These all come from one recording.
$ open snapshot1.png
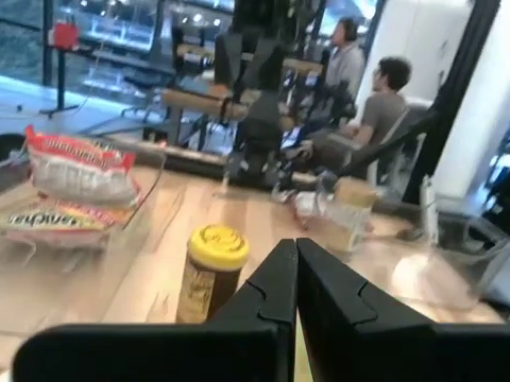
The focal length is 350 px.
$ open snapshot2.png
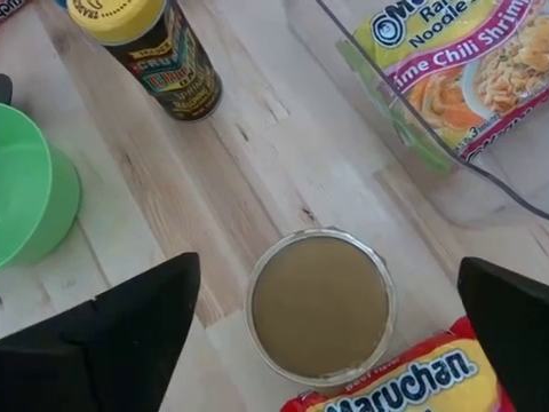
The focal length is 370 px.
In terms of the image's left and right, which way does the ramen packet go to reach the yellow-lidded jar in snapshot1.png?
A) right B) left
A
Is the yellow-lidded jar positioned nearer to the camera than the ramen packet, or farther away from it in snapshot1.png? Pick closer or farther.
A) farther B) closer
B
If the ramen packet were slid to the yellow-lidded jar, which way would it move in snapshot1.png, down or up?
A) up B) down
B
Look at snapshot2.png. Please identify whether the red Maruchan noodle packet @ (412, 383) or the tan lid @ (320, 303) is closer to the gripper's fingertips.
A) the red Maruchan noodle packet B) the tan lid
B
